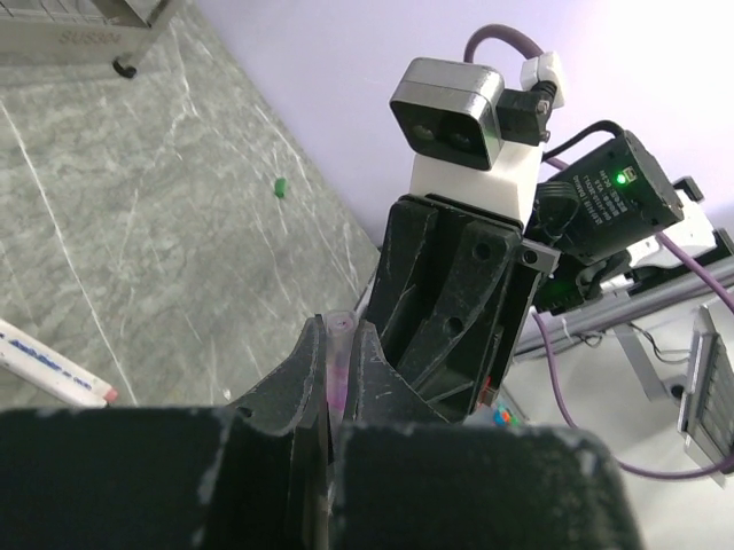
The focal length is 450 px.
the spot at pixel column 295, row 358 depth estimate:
10.6 centimetres
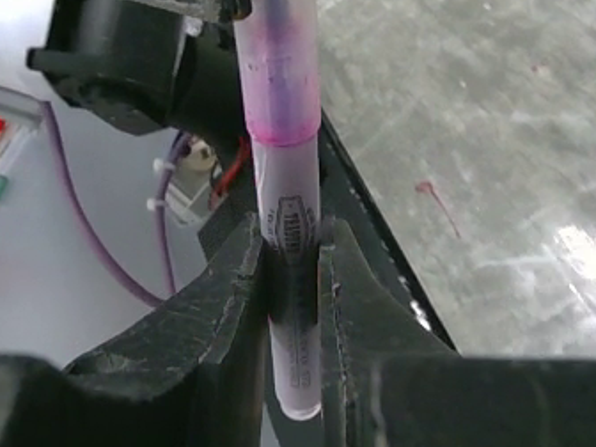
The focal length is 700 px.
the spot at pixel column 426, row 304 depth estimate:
35.7 centimetres
